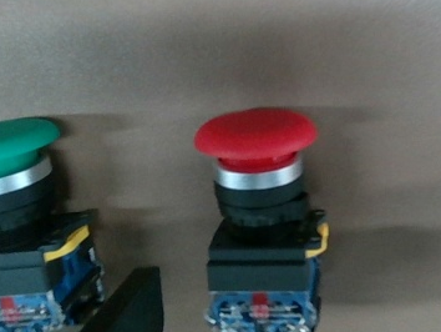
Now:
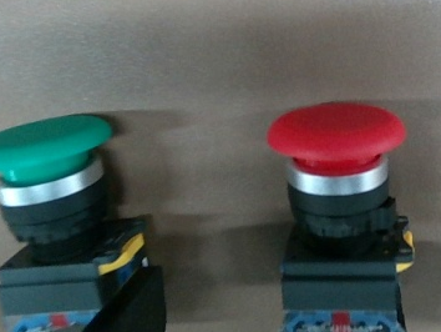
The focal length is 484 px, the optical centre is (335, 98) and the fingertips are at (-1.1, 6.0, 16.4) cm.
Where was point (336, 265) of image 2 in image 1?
[256, 251]
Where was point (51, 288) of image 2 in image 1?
[0, 274]
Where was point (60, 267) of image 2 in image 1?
[8, 255]
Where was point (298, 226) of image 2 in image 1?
[222, 217]
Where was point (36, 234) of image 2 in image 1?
out of view
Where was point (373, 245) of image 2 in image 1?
[290, 233]
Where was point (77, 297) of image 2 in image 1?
[24, 282]
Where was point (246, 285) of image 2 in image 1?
[178, 269]
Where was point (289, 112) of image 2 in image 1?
[215, 118]
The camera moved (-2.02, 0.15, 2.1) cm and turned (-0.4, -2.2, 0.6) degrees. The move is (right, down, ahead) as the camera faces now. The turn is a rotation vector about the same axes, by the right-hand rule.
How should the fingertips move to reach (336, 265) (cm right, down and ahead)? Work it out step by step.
In image 1: (256, 251)
Lens distortion: small
With the camera's turn undone = (256, 251) rotated by (0.4, 2.2, -0.6) degrees = (277, 247)
Shift in x = 277 - 336 = -59 px
Pixels from centre = 277 - 335 = -58 px
Depth = (focal length * move right - pixels from centre * move ahead) / shift = (484 * (-2.02) - (-58) * 2.1) / (-59) = (-977.68 - (-121.8)) / (-59) = -855.88 / (-59) = 14.5 cm
Right of the camera = (x - centre x) * depth / focal length = (336 - 335) * 14.5 / 484 = 0.0 cm
Down from the camera = (y - centre y) * depth / focal length = (265 - 98) * 14.5 / 484 = 5.0 cm
Offset = (right, down, depth) - fingertips = (0.0, 5.0, 14.5) - (-1.1, 6.0, 16.4) = (1.1, -1.0, -1.9) cm
Between the fingers? maybe
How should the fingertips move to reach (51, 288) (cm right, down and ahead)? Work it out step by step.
In image 1: (0, 274)
Lens distortion: small
With the camera's turn undone = (0, 274) rotated by (0.4, 2.2, -0.6) degrees = (29, 269)
Shift in x = 29 - 51 = -22 px
Pixels from centre = 29 - 335 = -306 px
Depth = (focal length * move right - pixels from centre * move ahead) / shift = (484 * (-2.02) - (-306) * 2.1) / (-22) = (-977.68 - (-642.6)) / (-22) = -335.08 / (-22) = 15.2 cm
Right of the camera: about -9.0 cm
Down from the camera: about 6.1 cm
Offset = (right, down, depth) - fingertips = (-9.0, 6.1, 15.2) - (-1.1, 6.0, 16.4) = (-7.9, 0.1, -1.2) cm
Between the fingers? no
